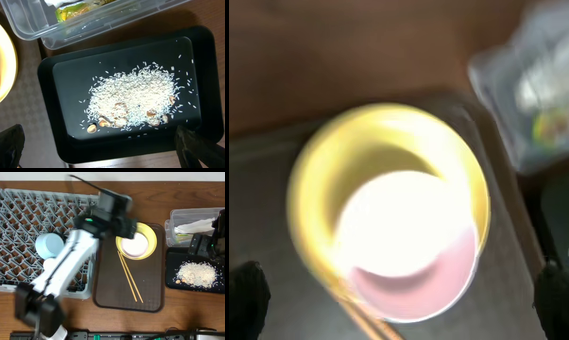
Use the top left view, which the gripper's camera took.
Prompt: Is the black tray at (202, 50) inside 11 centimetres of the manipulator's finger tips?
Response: no

